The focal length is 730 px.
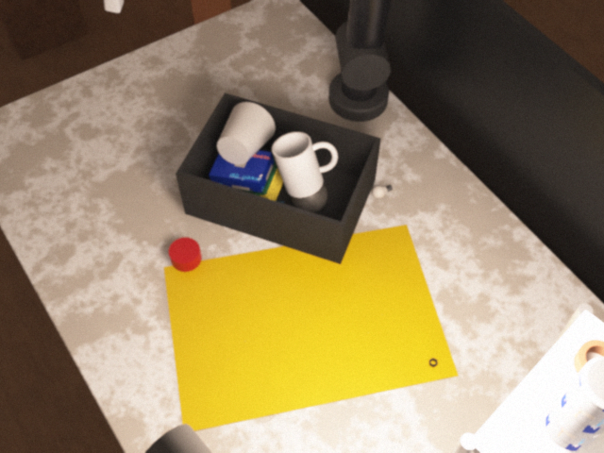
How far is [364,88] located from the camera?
4.599 feet

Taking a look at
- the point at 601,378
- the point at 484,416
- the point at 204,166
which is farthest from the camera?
the point at 204,166

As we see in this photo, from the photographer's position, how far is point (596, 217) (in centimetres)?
122.2

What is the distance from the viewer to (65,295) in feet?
4.113

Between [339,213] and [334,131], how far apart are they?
0.491 feet

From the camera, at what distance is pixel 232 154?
128.5cm

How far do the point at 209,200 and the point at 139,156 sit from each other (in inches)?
9.07

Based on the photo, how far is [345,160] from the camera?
136.2cm

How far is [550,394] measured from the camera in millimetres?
807

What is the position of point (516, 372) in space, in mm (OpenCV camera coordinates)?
(347, 236, 1174)

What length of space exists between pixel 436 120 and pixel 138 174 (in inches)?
23.95

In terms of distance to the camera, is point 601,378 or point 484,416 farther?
point 484,416

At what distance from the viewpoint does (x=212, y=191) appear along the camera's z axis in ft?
4.080

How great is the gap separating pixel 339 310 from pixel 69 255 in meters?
0.482

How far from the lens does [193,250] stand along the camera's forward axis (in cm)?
126.6

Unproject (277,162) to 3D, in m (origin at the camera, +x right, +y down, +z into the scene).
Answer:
(-0.040, -0.107, 1.233)

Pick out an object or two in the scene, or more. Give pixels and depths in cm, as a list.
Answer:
- cap (185,254): 126.2 cm
- mug (303,165): 122.3 cm
- box (243,173): 128.6 cm
- cup (245,132): 126.9 cm

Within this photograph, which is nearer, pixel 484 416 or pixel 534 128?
pixel 484 416
